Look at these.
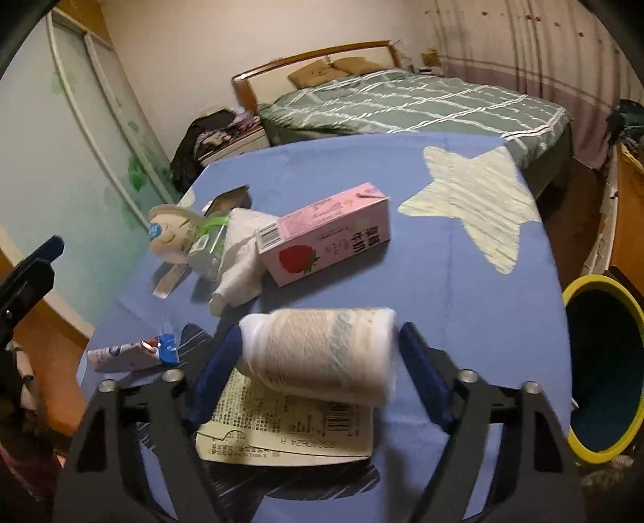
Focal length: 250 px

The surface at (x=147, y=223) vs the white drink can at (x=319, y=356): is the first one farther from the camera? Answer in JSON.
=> {"estimate": true}
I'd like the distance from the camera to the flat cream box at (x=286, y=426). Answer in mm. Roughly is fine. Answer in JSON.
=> {"estimate_mm": 121}
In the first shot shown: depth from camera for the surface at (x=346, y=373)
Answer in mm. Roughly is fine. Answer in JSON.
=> {"estimate_mm": 98}
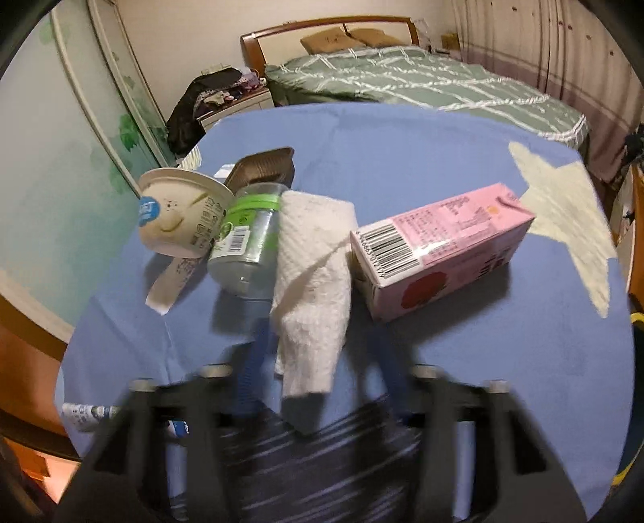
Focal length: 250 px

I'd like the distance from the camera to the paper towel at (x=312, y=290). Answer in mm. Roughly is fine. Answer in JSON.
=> {"estimate_mm": 125}
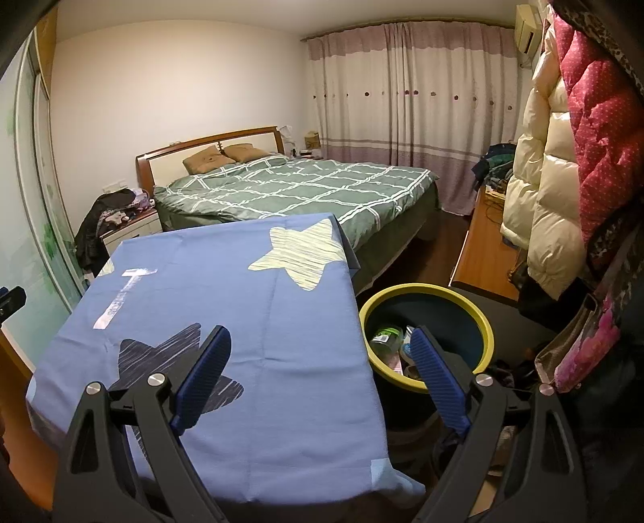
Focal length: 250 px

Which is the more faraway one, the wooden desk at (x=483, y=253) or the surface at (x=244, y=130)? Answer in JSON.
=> {"estimate": "surface at (x=244, y=130)"}
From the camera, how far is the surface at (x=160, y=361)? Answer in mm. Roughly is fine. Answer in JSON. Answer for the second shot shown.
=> {"estimate_mm": 154}
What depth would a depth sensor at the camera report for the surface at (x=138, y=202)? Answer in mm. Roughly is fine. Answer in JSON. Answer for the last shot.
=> {"estimate_mm": 1726}
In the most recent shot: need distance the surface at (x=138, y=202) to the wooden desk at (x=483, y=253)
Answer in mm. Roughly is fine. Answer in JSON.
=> {"estimate_mm": 2463}
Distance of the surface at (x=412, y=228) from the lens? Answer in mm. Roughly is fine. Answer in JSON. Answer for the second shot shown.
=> {"estimate_mm": 121}
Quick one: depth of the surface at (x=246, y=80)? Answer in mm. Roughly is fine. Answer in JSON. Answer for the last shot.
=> {"estimate_mm": 2395}
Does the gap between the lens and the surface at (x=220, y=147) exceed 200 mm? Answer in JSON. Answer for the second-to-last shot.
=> {"estimate": true}
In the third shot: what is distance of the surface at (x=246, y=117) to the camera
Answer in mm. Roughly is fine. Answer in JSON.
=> {"estimate_mm": 2616}
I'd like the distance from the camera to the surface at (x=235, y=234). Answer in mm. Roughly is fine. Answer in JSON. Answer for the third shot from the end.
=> {"estimate_mm": 235}
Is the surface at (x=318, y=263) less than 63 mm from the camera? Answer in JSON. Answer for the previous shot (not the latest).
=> {"estimate": false}
